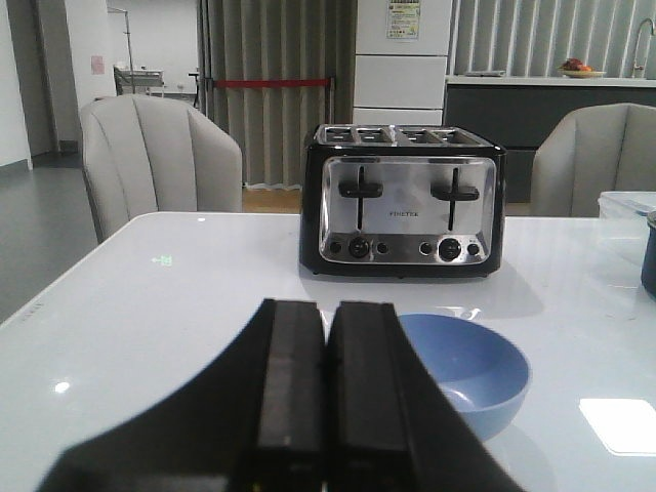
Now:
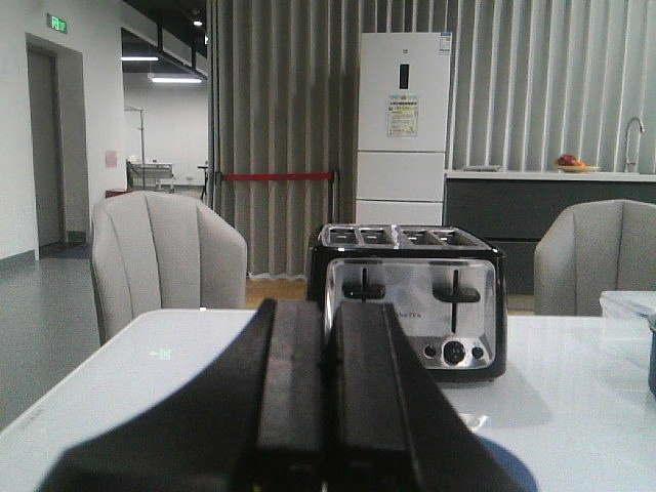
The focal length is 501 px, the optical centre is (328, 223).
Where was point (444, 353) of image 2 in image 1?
[439, 250]
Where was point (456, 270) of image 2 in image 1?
[456, 168]
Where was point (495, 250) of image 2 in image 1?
[497, 147]
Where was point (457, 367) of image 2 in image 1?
[452, 263]
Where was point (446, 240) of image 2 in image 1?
[446, 140]
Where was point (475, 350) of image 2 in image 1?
[470, 246]
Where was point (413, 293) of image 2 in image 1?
[411, 192]
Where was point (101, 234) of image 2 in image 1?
[91, 138]
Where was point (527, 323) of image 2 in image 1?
[523, 223]
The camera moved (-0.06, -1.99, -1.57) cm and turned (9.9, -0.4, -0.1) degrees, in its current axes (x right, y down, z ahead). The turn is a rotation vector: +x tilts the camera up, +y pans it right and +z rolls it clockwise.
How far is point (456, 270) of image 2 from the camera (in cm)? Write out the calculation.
Same point in image 1: (456, 168)
Lens distortion: small
Without the rotation = (456, 168) rotated by (-9.9, 0.4, 0.1) degrees = (459, 255)
Shift in y = 255 - 270 = -15 px
Pixels from centre = 255 - 223 = 32 px
Depth = (focal length * move down - pixels from centre * move ahead) / shift = (501 * (-1.99) - 32 * (-1.57)) / (-15) = (-996.99 - (-50.24)) / (-15) = -946.75 / (-15) = 63.1 cm
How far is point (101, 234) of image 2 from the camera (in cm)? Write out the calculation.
Same point in image 1: (91, 138)
Lens distortion: small
Without the rotation = (91, 138) rotated by (-9.9, 0.4, 0.1) degrees = (99, 225)
Shift in y = 225 - 234 = -9 px, too small to triangulate
Depth ≈ 144.5 cm
